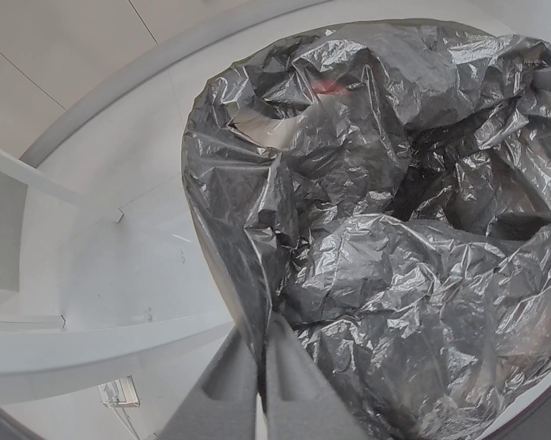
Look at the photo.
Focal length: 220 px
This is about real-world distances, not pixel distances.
pixel <201, 357> → pixel <280, 9> length: 38.7 inches
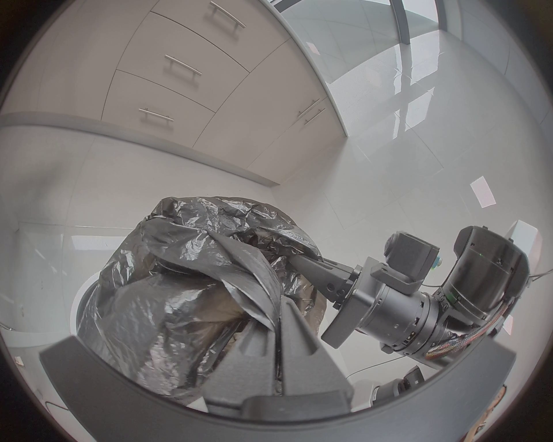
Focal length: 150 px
pixel <328, 174> → pixel <299, 143> length: 12.5 inches
